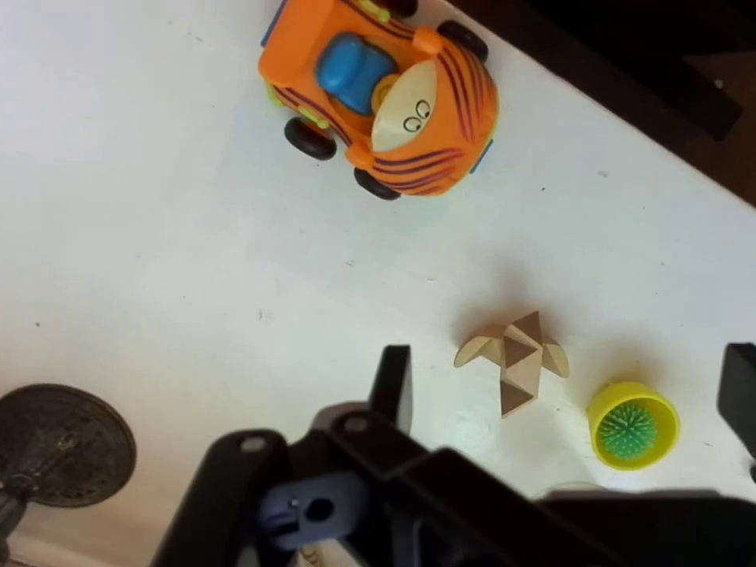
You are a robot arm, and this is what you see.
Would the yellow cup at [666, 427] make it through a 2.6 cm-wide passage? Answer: no
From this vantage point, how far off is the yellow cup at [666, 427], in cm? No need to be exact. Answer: The yellow cup at [666, 427] sits about 36 cm away.
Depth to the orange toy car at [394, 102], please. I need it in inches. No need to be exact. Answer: Approximately 10 in.
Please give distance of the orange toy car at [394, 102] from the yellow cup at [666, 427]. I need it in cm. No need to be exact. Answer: Roughly 26 cm in a straight line.
